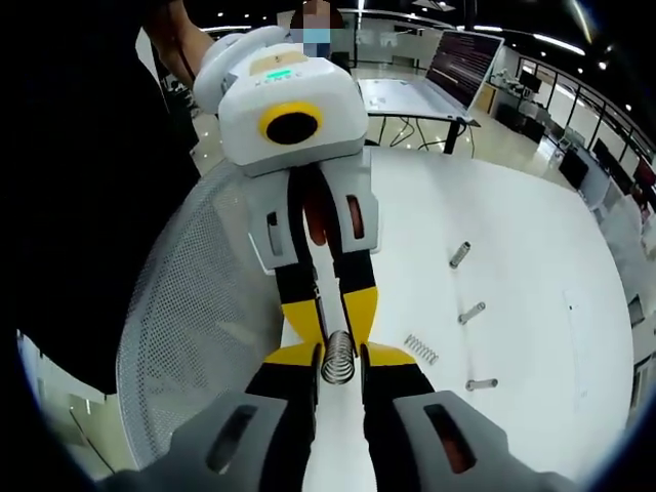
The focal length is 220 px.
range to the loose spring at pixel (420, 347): 255 mm
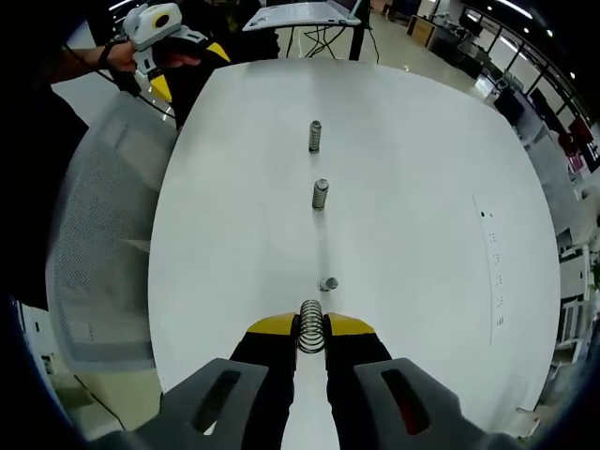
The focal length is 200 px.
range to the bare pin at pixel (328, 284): 177 mm
